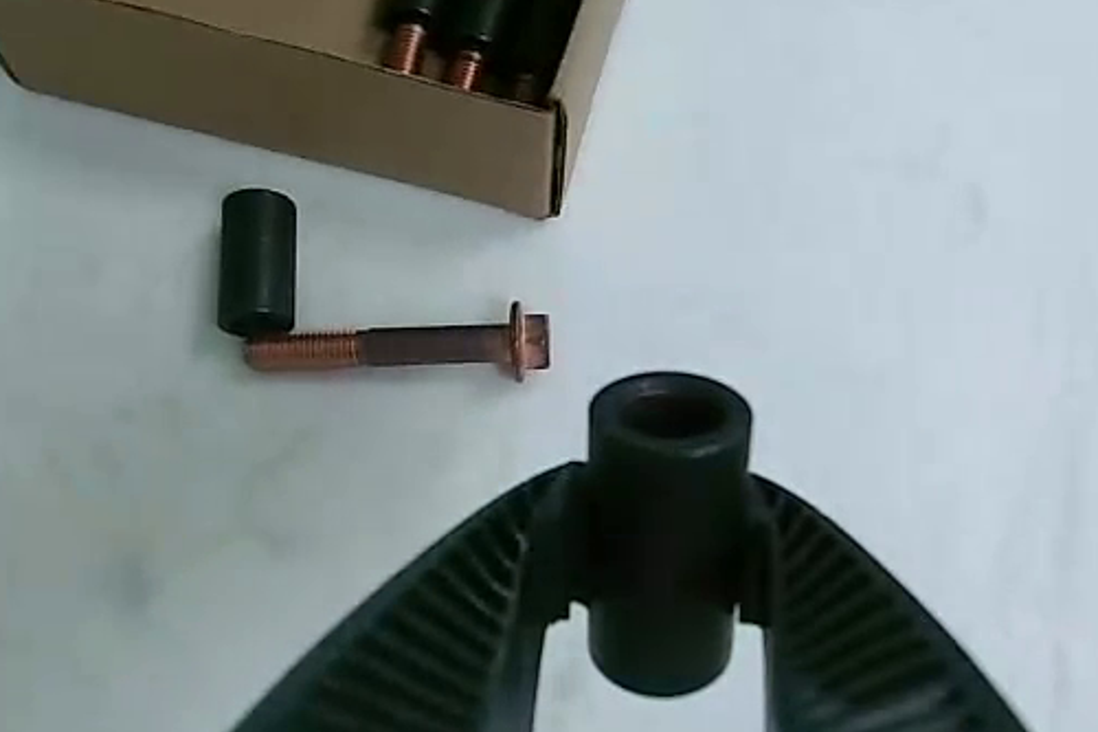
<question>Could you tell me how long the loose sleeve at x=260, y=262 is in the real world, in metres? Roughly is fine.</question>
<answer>roughly 0.04 m</answer>
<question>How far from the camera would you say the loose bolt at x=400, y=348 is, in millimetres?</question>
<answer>roughly 243 mm</answer>
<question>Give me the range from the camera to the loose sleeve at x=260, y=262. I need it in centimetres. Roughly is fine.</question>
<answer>roughly 24 cm</answer>
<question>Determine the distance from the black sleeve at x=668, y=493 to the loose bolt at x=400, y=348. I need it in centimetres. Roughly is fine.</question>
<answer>roughly 14 cm</answer>
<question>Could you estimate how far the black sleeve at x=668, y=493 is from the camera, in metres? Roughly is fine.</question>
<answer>roughly 0.12 m</answer>
